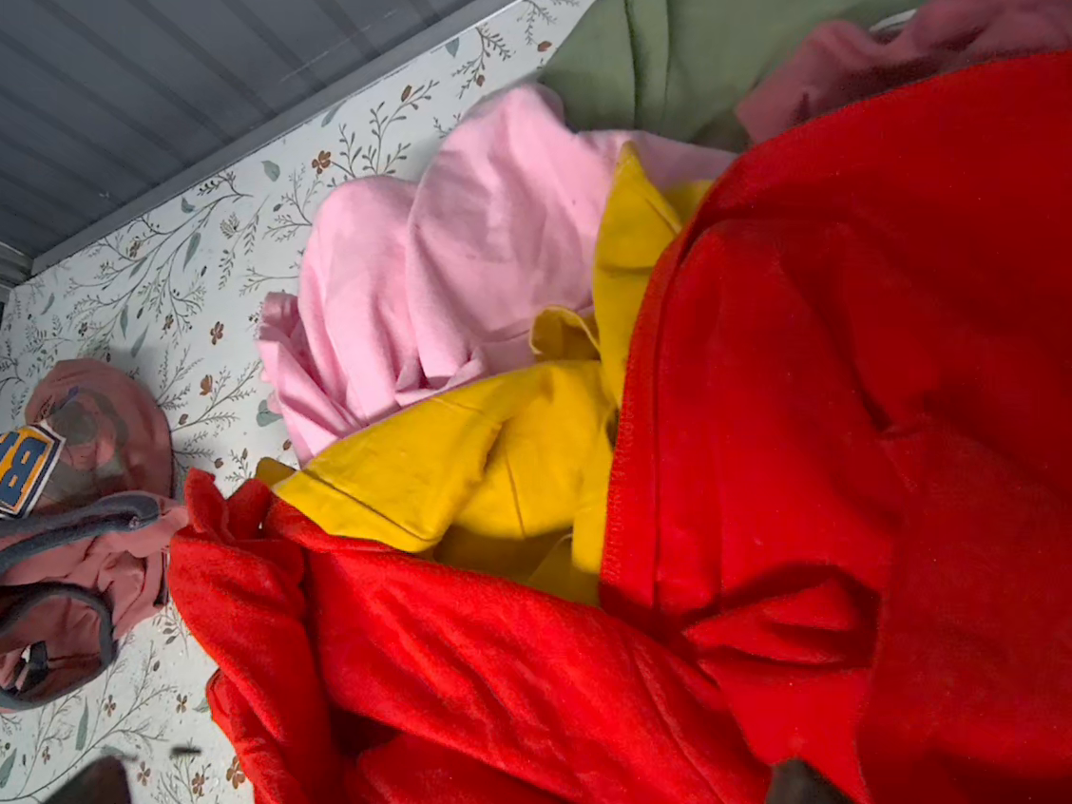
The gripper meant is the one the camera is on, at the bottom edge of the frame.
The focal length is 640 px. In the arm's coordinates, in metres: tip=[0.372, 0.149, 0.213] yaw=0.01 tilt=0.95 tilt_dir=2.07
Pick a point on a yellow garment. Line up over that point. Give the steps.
Yellow garment: pixel (473, 480)
Spot straight below the gripper: (664, 727)
Offset right in the image: about -0.062 m
Offset up in the image: about 0.080 m
Image right, in the arm's axes = (cos(yaw), sin(yaw)) = (cos(0.01), sin(0.01)) = (1.000, 0.010)
Image up, in the arm's axes = (-sin(yaw), cos(yaw)) = (-0.010, 1.000)
Move = offset right * image right + offset up * image up = -0.062 * (1.000, 0.010) + 0.080 * (-0.010, 1.000) = (-0.063, 0.079) m
Target = tip + move = (0.372, 0.149) + (-0.063, 0.079) = (0.309, 0.228) m
Length of the move = sqrt((-0.063)^2 + 0.079^2) = 0.101 m
Lined up already (within 0.02 m)? 0.101 >= 0.02, so no
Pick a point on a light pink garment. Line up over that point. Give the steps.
Light pink garment: pixel (435, 266)
Spot straight below the gripper: (664, 727)
Offset right in the image: about -0.080 m
Offset up in the image: about 0.175 m
Image right, in the arm's axes = (cos(yaw), sin(yaw)) = (cos(0.01), sin(0.01)) = (1.000, 0.010)
Image up, in the arm's axes = (-sin(yaw), cos(yaw)) = (-0.010, 1.000)
Move = offset right * image right + offset up * image up = -0.080 * (1.000, 0.010) + 0.175 * (-0.010, 1.000) = (-0.082, 0.174) m
Target = tip + move = (0.372, 0.149) + (-0.082, 0.174) = (0.290, 0.323) m
Length of the move = sqrt((-0.082)^2 + 0.174^2) = 0.192 m
Lined up already (within 0.02 m)? 0.192 >= 0.02, so no
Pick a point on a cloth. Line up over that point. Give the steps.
Cloth: pixel (973, 599)
Spot straight below the gripper: (664, 727)
Offset right in the image: about 0.076 m
Offset up in the image: about 0.028 m
Image right, in the arm's axes = (cos(yaw), sin(yaw)) = (cos(0.01), sin(0.01)) = (1.000, 0.010)
Image up, in the arm's axes = (-sin(yaw), cos(yaw)) = (-0.010, 1.000)
Move = offset right * image right + offset up * image up = 0.076 * (1.000, 0.010) + 0.028 * (-0.010, 1.000) = (0.076, 0.029) m
Target = tip + move = (0.372, 0.149) + (0.076, 0.029) = (0.448, 0.178) m
Length of the move = sqrt(0.076^2 + 0.029^2) = 0.081 m
Lined up already (within 0.02 m)? 0.081 >= 0.02, so no
